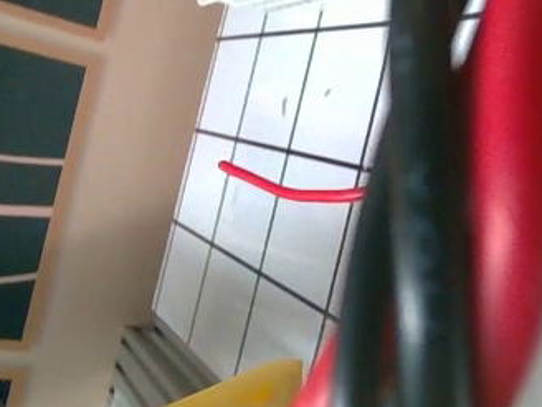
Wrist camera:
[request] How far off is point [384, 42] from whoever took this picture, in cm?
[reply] around 43.5 cm
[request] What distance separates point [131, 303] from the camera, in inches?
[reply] around 31.0 in
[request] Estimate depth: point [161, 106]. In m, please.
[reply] around 0.762 m
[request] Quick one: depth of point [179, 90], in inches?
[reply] around 30.2 in
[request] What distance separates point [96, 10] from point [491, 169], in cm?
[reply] around 72.4 cm
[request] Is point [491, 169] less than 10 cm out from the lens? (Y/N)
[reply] Y
